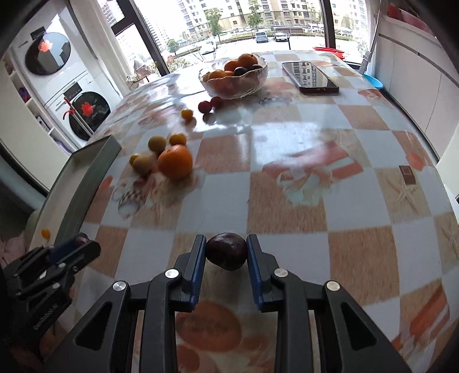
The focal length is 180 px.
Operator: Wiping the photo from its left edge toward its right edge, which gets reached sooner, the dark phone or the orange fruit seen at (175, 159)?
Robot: The orange fruit
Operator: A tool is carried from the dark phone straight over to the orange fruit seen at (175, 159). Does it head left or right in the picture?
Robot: Left
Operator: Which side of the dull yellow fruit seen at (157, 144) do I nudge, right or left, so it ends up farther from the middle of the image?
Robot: Right
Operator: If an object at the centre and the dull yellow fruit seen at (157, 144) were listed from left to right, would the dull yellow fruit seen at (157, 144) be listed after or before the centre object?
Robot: Before
